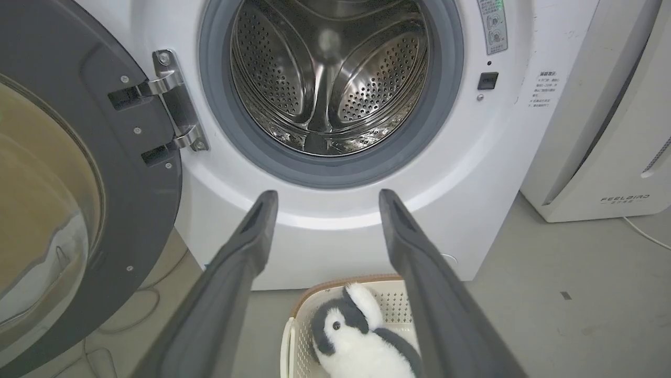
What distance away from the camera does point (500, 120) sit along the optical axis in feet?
1.167

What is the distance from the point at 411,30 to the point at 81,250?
1.542ft

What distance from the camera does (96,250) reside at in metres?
0.304

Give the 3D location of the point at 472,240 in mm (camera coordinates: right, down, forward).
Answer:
(279, 113, 502)

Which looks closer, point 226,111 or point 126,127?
point 126,127

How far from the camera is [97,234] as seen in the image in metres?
0.295

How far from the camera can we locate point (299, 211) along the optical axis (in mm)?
476

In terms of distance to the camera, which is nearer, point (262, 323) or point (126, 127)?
point (126, 127)

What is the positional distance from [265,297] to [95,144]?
49.3cm

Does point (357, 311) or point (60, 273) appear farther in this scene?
point (357, 311)

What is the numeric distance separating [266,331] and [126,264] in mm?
344

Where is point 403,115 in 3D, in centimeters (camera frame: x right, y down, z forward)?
(11.9, -11.1, 42.1)

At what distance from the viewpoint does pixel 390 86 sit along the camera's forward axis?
0.424 m

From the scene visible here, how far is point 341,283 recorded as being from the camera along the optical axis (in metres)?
0.481

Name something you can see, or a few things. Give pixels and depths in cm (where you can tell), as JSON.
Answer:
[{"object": "toy", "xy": [351, 335], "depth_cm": 42.3}, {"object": "basket", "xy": [293, 335], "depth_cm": 42.5}, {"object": "drum", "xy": [331, 73]}]

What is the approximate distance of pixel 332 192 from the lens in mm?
451

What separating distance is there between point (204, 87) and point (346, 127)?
248 mm

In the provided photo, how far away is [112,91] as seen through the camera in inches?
10.42
